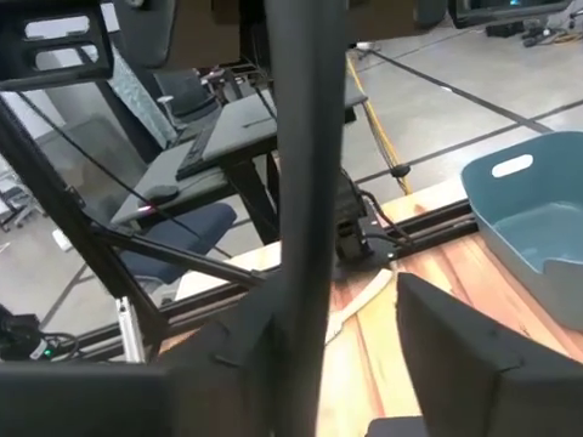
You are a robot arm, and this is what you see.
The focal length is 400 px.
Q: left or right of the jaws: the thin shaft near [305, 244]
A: left
